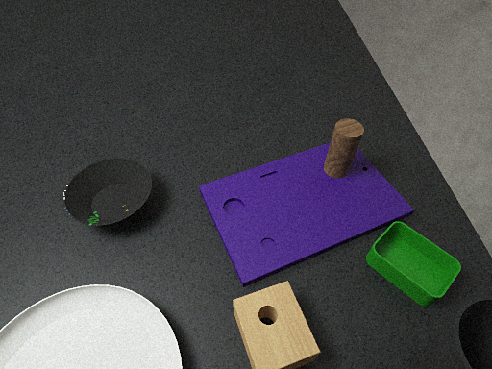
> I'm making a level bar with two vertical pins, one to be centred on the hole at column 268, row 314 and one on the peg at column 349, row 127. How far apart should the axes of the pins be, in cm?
20
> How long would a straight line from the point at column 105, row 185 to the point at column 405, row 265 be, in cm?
34
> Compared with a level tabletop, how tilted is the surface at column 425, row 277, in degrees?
0
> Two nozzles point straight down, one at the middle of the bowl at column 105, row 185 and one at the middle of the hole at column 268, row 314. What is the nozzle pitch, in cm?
21
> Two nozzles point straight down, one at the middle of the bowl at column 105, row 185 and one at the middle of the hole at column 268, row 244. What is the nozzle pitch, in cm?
18
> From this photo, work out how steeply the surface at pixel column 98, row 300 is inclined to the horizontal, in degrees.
26
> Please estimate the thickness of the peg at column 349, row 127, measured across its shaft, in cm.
3
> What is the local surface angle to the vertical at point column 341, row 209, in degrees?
90
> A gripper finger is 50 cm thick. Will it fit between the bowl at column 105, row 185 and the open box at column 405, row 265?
no
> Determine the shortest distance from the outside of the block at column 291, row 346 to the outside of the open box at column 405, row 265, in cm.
9
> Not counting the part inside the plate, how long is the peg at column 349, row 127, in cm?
7
